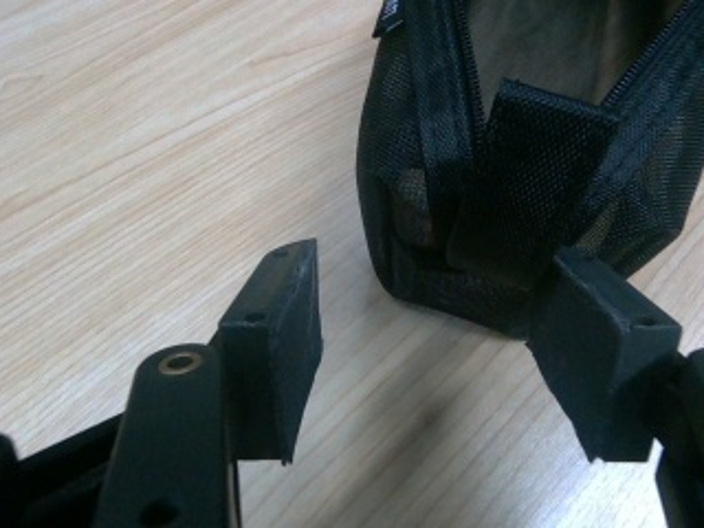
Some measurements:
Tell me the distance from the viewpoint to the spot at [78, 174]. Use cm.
18.1
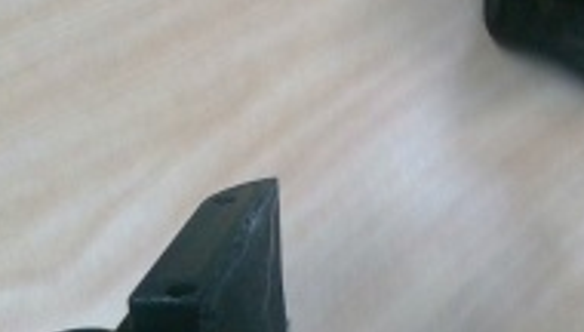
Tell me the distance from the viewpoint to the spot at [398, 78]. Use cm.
17.7
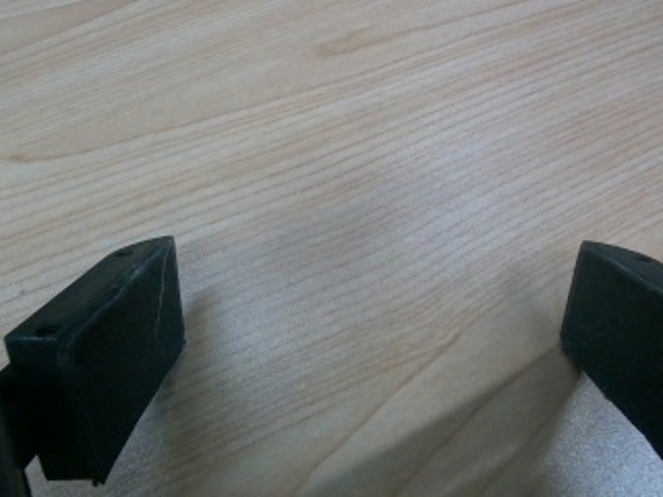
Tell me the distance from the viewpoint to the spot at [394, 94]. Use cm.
13.0
